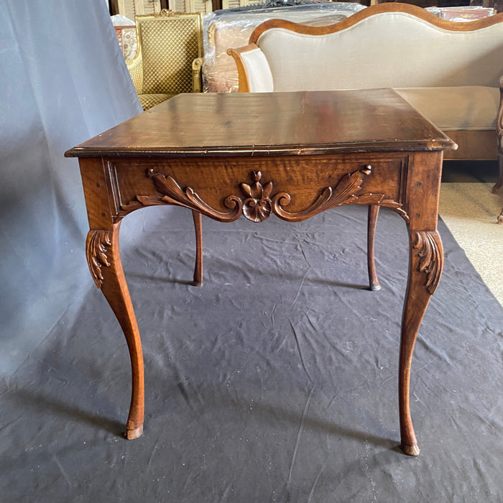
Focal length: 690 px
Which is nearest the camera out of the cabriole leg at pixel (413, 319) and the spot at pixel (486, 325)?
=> The cabriole leg at pixel (413, 319).
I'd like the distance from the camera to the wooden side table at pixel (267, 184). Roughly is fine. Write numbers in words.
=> One hundred forty-seven centimetres.
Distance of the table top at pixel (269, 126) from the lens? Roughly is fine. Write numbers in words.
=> One hundred fifty-nine centimetres.
